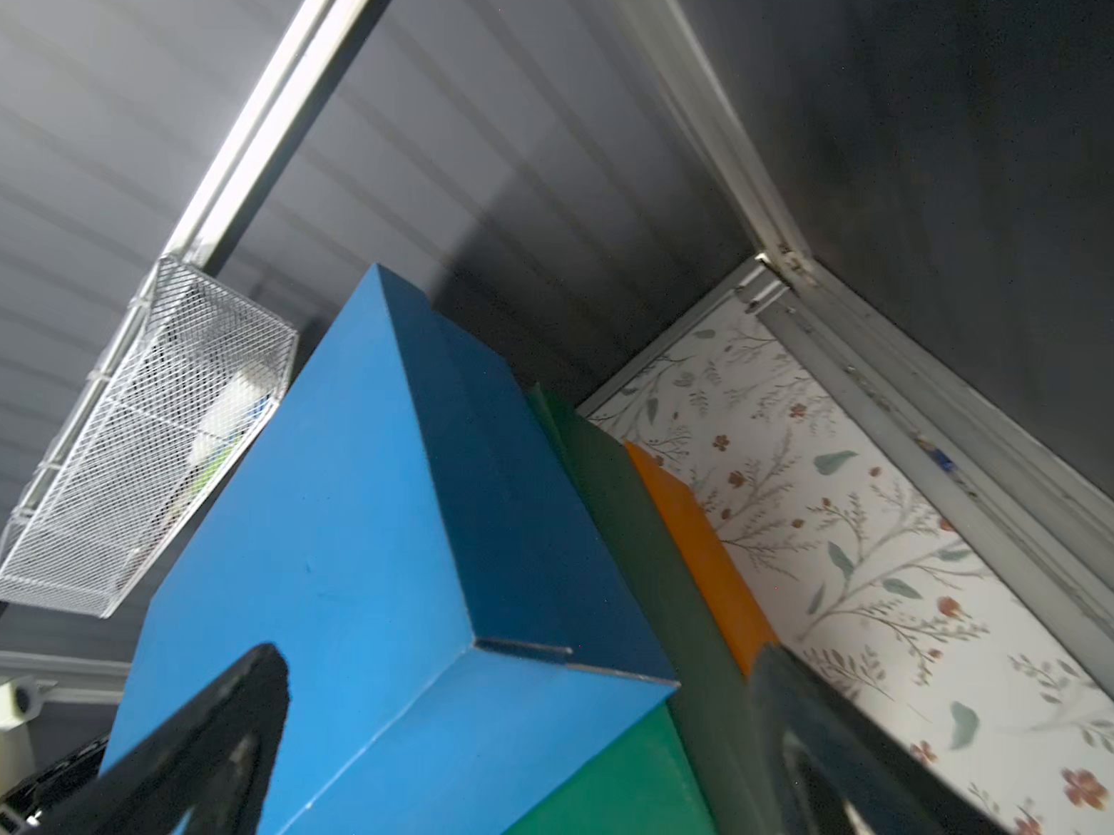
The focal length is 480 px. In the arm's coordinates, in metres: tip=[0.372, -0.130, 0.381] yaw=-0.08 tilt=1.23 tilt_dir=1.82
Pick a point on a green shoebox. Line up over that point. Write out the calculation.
Green shoebox: at (713, 720)
Going straight down, the gripper lands at: (903, 753)
Error right in the image ≈ -0.041 m
Error up in the image ≈ 0.006 m
Image right, in the arm's axes = (cos(yaw), sin(yaw)) = (cos(-0.08), sin(-0.08)) = (0.997, -0.080)
Image up, in the arm's axes = (-sin(yaw), cos(yaw)) = (0.080, 0.997)
Move = error right × image right + error up × image up = -0.041 × (0.997, -0.080) + 0.006 × (0.080, 0.997) = (-0.040, 0.009) m
Goal = tip + move = (0.372, -0.130) + (-0.040, 0.009) = (0.332, -0.121) m
Distance to move = √((-0.040)² + 0.009²) = 0.041 m
Lined up already (within 0.02 m)? 0.041 ≥ 0.02, so no
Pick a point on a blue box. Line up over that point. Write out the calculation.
Blue box: at (399, 547)
Going straight down, the gripper lands at: (903, 753)
Error right in the image ≈ -0.073 m
Error up in the image ≈ 0.045 m
Image right, in the arm's axes = (cos(yaw), sin(yaw)) = (cos(-0.08), sin(-0.08)) = (0.997, -0.080)
Image up, in the arm's axes = (-sin(yaw), cos(yaw)) = (0.080, 0.997)
Move = error right × image right + error up × image up = -0.073 × (0.997, -0.080) + 0.045 × (0.080, 0.997) = (-0.069, 0.051) m
Goal = tip + move = (0.372, -0.130) + (-0.069, 0.051) = (0.303, -0.079) m
Distance to move = √((-0.069)² + 0.051²) = 0.086 m
Lined up already (within 0.02 m)? 0.086 ≥ 0.02, so no
